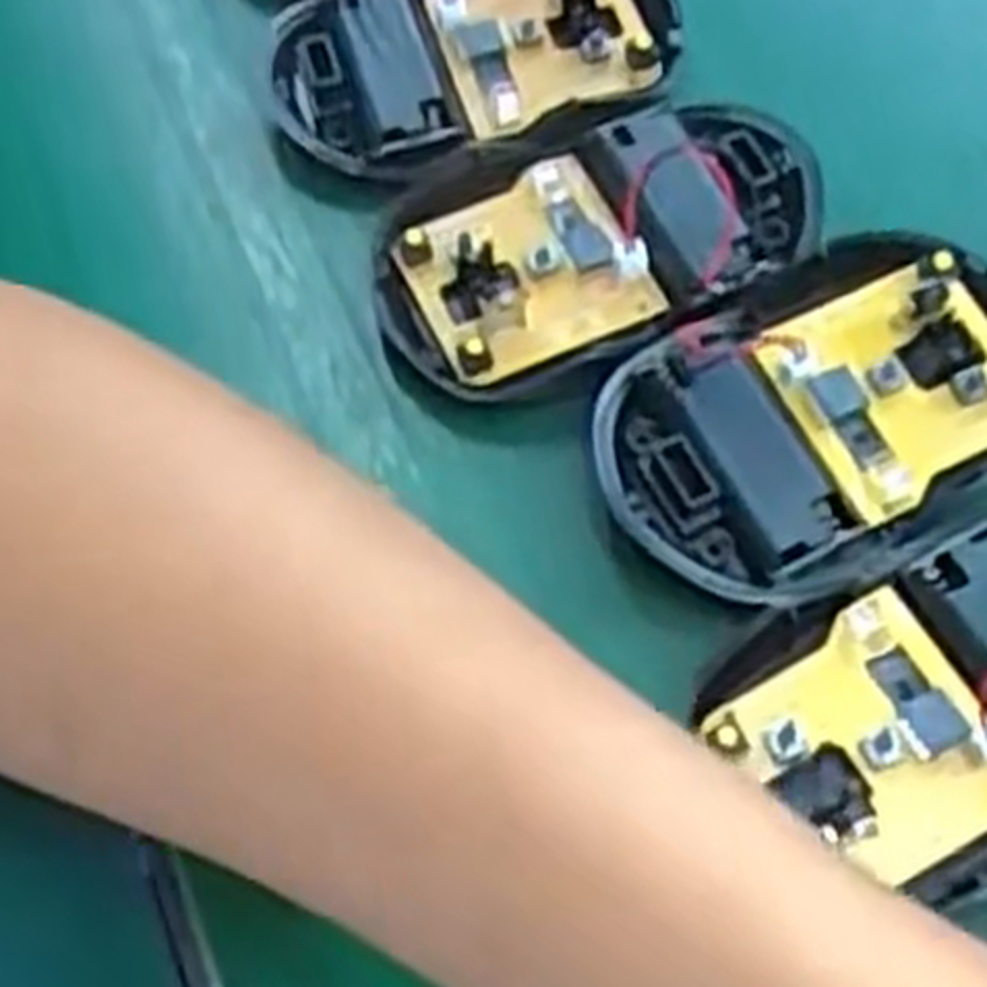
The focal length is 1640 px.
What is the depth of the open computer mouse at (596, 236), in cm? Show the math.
Opposite edges: (383, 343), (798, 135)
Actual span ≈ 9.7 cm
Apparent span = √((798 - 383)² + (343 - 135)²) = 464 px
Depth = focal length × actual span / apparent span = 1640 × 9.7 / 464 = 34.3 cm
